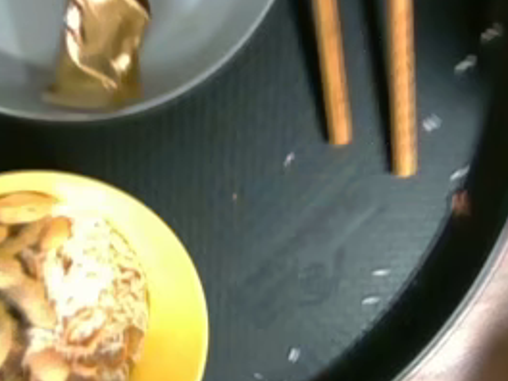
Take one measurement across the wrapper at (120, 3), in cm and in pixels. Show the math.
Actual size ~ 2.9 cm
Endpoints: (69, 2), (149, 5)
Size in the image = sqrt((149 - 69)**2 + (5 - 2)**2) = 80 px
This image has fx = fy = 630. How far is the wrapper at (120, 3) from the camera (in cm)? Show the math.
Depth = focal length * actual size / size in the image = 630 * 2.9 / 80 = 22.8 cm
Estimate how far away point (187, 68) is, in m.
0.244
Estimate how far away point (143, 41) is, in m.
0.226
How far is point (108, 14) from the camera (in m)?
0.216
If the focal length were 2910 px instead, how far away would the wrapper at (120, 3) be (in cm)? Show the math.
Depth = focal length * actual size / size in the image = 2910 * 2.9 / 80 = 105.5 cm
